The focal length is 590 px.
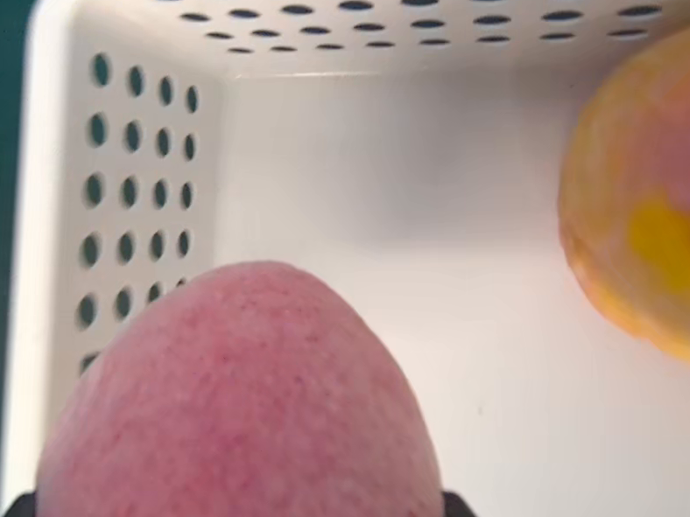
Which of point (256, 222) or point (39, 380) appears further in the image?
point (256, 222)

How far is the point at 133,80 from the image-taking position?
6.25 inches

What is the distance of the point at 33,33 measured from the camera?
128mm

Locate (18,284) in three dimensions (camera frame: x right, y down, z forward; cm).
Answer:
(-8.0, 0.6, 13.2)

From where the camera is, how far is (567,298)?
181mm

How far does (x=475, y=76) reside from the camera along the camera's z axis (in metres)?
0.182

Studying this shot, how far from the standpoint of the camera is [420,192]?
18.7 centimetres

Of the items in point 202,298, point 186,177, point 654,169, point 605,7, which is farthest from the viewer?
point 186,177

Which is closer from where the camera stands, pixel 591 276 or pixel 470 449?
pixel 591 276

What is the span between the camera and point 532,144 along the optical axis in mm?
180

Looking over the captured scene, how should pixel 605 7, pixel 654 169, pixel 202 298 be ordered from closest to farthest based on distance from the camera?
pixel 202 298, pixel 654 169, pixel 605 7

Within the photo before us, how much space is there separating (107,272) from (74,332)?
0.68 inches

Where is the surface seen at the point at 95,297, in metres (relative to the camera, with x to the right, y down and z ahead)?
(-0.066, 0.010, 0.146)

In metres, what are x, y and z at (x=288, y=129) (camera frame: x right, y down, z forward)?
(-0.020, -0.041, 0.195)

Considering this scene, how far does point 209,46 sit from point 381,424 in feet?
0.409

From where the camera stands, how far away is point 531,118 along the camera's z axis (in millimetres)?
179

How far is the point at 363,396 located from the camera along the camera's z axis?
8.2 centimetres

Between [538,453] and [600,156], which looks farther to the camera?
[538,453]

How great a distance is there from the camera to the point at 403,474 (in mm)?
82

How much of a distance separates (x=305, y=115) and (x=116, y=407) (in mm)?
135
